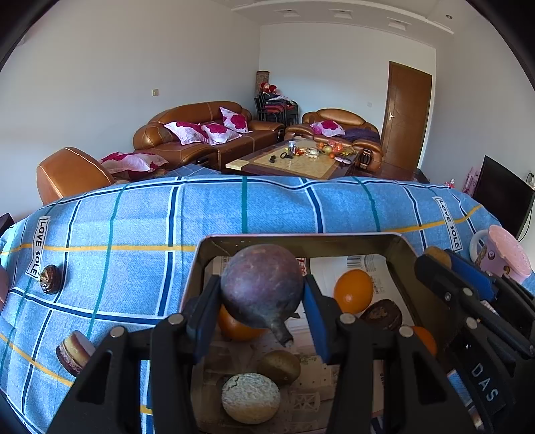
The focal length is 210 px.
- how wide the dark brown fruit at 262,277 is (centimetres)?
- I'd put it at 4.2 centimeters.
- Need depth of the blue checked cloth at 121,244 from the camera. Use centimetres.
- 18.7 centimeters from the camera.
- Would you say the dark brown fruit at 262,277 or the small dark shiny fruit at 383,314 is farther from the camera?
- The small dark shiny fruit, it's more distant.
